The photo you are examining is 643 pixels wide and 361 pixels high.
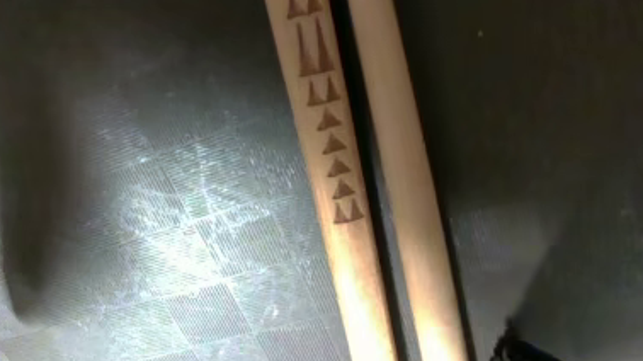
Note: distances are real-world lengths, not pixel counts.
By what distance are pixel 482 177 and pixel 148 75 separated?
51mm

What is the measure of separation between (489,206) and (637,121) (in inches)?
0.88

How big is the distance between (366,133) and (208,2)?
2.9 cm

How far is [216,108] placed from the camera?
0.263 feet

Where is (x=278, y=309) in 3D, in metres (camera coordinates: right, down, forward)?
(-0.008, 0.023, 0.098)

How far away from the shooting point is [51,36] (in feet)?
0.245

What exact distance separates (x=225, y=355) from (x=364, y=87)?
0.058 m

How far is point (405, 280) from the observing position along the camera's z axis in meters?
0.093

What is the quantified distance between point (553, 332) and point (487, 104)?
0.145 feet

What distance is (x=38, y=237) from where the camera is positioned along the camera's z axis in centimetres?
9.1

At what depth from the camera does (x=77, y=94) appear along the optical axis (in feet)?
0.259

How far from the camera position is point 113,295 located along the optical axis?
97mm

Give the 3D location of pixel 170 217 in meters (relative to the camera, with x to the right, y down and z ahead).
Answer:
(-0.025, 0.006, 0.089)

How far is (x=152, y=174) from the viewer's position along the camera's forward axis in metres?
0.085

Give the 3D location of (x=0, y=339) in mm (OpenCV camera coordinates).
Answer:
(-64, 32, 103)

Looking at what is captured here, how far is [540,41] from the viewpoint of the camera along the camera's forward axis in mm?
76

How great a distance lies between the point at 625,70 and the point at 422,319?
0.155 ft

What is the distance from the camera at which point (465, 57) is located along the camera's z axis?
0.077m
